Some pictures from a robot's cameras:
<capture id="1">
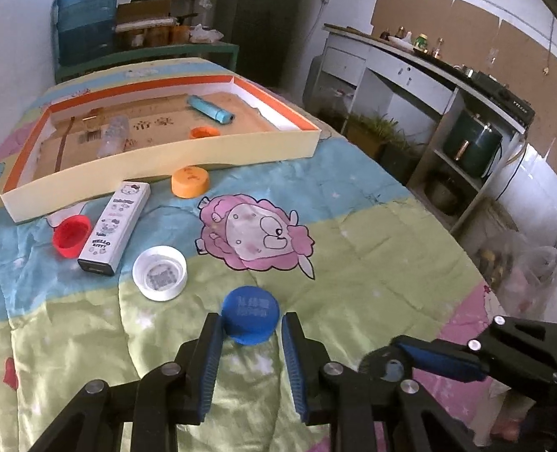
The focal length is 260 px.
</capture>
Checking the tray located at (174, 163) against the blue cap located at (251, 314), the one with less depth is the blue cap.
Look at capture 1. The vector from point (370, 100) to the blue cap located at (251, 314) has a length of 154.1cm.
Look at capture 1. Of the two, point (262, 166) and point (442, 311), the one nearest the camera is point (442, 311).
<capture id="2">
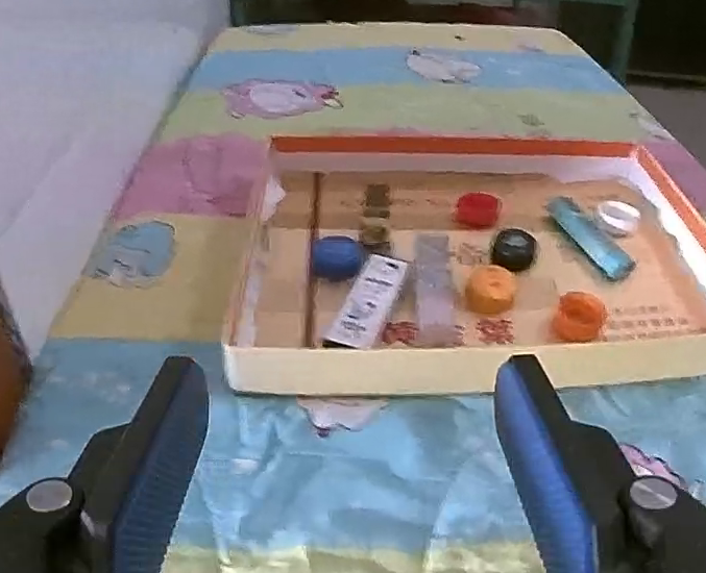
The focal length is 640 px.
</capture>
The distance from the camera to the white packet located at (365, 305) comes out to 35.0cm.
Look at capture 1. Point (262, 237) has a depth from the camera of 17.3cm.
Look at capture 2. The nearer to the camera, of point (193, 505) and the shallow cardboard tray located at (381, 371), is point (193, 505).
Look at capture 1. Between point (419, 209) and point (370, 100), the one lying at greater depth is point (370, 100).
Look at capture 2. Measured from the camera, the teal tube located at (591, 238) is 40.2cm away.
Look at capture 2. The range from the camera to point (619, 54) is 119.3cm.
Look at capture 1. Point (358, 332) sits 13.8cm from the camera.
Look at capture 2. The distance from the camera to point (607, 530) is 7.5cm.
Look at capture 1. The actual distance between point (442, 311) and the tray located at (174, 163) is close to 24.3cm.
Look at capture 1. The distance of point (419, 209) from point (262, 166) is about 17.9cm.
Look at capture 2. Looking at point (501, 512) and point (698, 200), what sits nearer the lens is point (501, 512).
